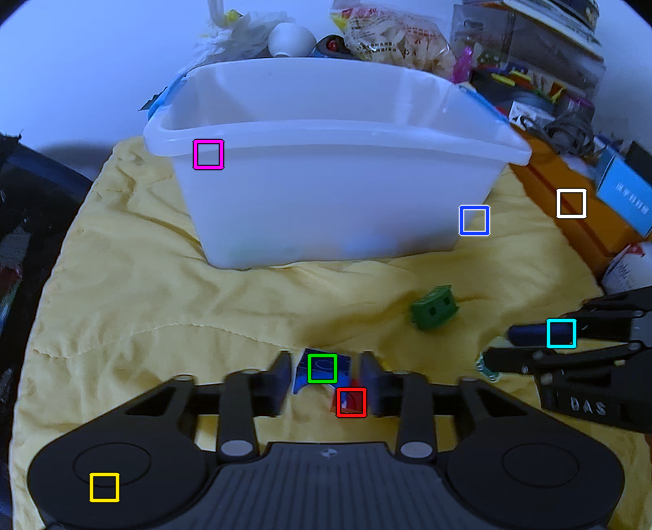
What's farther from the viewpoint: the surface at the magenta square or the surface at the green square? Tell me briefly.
The more distant is the surface at the green square.
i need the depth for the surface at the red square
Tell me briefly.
It's about 17.1 centimetres away.
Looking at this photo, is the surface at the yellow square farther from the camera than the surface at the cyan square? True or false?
false
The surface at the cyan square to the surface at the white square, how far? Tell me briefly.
About 27.7 centimetres, straight-line.
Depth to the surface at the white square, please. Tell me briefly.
Maybe 30.7 centimetres.
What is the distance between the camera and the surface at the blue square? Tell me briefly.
The camera is 32.0 centimetres from the surface at the blue square.
